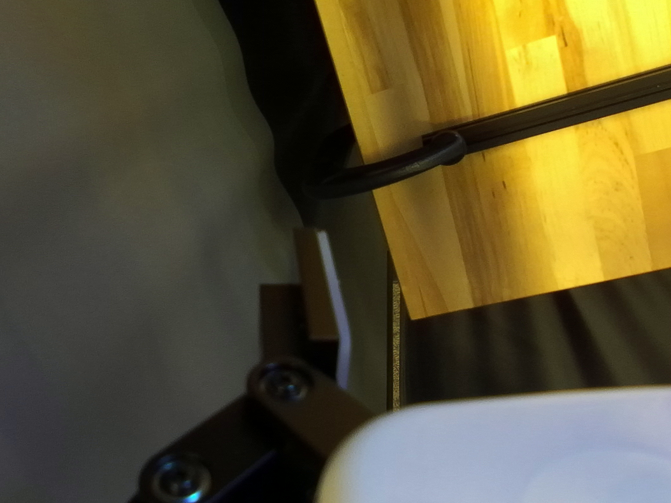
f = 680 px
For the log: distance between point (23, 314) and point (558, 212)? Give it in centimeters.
About 39.0 cm.
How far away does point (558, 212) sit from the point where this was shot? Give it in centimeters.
About 52.9 cm.
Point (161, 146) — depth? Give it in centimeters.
About 39.1 cm.
